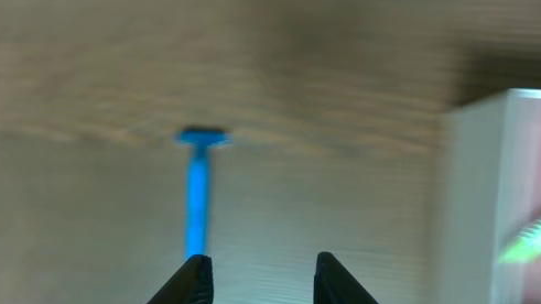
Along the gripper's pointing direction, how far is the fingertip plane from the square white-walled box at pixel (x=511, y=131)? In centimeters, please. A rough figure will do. 12 cm or so.
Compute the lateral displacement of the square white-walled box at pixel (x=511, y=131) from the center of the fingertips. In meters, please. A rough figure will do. Should be 0.15 m to the right.
